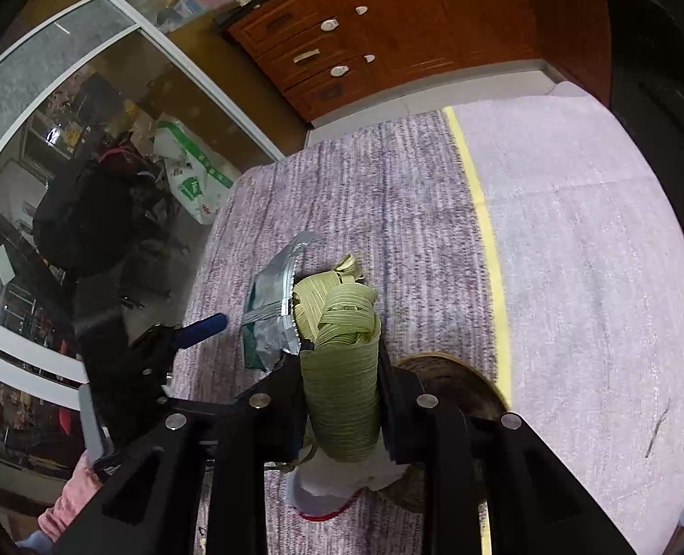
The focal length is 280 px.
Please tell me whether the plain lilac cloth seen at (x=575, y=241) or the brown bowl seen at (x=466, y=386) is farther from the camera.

The plain lilac cloth is further away.

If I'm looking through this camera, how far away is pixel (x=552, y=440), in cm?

It's 11.8 cm away.

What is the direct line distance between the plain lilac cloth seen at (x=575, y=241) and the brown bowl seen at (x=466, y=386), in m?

That's roughly 0.143 m.

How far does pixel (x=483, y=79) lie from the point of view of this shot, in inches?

Estimated at 35.9 in.

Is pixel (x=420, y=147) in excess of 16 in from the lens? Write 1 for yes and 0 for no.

0

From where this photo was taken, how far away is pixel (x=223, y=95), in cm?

About 76.9 cm.

